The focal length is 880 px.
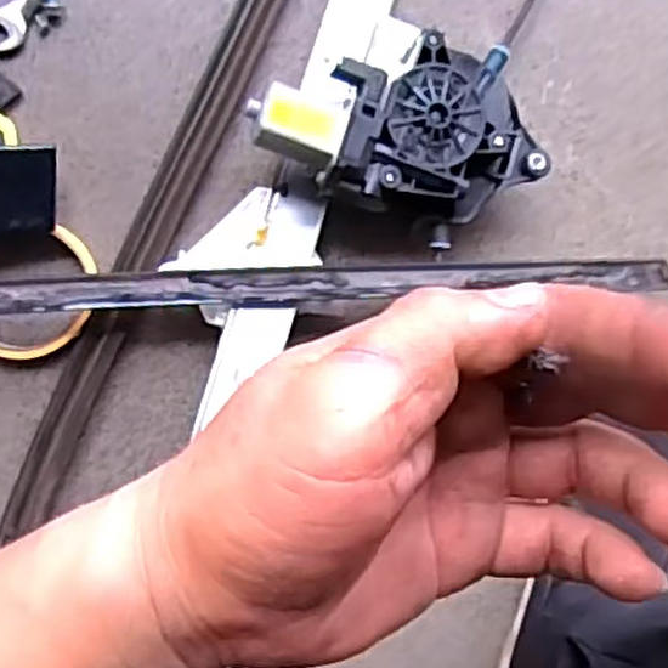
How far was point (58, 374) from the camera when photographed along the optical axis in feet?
1.871

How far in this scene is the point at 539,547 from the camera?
0.256 meters

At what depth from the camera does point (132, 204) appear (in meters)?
0.579

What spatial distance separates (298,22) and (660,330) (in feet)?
1.480

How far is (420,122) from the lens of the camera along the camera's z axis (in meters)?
0.554

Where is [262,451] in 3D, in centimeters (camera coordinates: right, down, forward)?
(-1.6, 2.7, 19.8)

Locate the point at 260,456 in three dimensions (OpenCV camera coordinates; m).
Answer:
(-0.017, 0.028, 0.198)

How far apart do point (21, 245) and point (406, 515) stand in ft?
1.343

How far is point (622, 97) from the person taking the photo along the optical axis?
0.647 metres

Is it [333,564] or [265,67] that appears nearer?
[333,564]

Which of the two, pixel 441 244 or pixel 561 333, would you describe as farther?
pixel 441 244

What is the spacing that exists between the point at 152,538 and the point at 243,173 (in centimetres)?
41.5

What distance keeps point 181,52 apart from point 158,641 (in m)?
0.449

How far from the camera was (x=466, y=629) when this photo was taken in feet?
2.086

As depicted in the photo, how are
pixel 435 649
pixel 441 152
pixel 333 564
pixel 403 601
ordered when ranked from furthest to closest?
pixel 435 649, pixel 441 152, pixel 403 601, pixel 333 564

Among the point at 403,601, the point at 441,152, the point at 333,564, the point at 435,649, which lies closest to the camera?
the point at 333,564

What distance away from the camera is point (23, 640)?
0.217m

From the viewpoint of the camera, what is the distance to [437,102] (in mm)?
558

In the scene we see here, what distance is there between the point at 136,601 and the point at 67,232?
391 millimetres

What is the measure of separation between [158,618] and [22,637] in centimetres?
3.5

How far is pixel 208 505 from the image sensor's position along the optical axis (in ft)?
0.669

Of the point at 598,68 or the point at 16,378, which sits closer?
the point at 16,378

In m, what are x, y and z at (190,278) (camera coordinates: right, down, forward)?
(-0.092, -0.035, 0.558)
